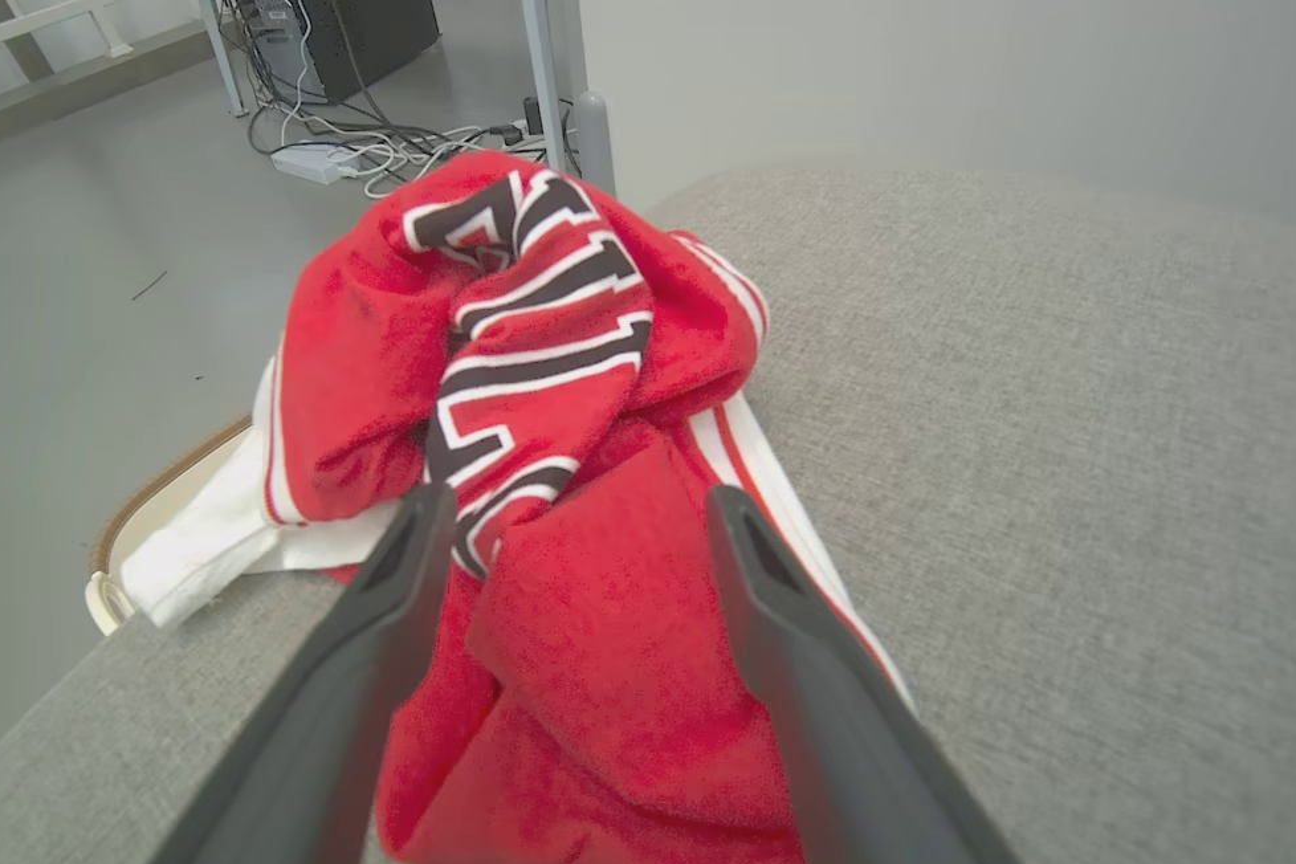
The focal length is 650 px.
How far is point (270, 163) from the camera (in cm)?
131.6
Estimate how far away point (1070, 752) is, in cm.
11.1
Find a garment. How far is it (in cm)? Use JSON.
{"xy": [516, 359], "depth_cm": 12.7}
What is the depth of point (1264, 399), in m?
0.16
